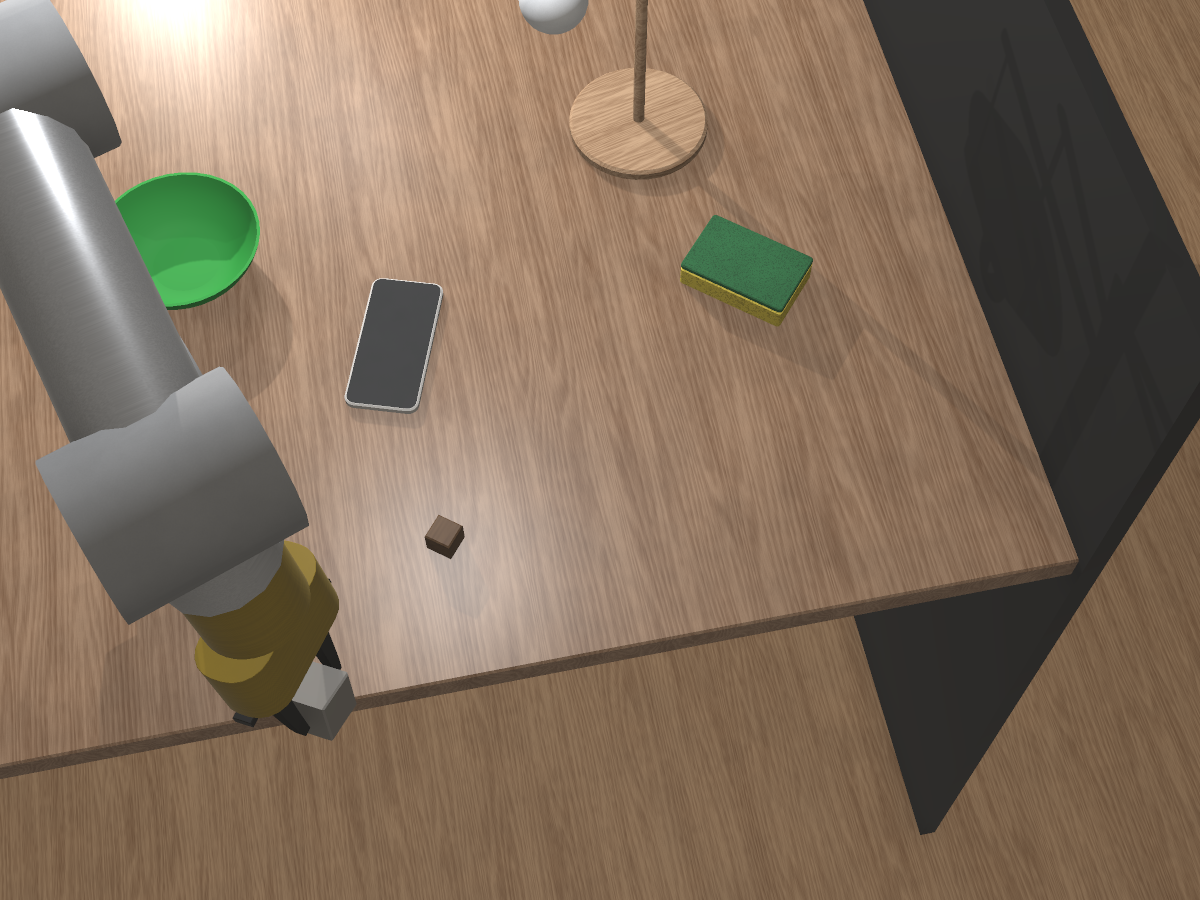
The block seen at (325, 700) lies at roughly 3.5 feet from the camera.
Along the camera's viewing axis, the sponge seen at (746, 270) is 5.0 feet out.
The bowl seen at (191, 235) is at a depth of 5.2 feet.
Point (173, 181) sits 5.1 feet from the camera.
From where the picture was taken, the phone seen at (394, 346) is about 5.0 feet away.
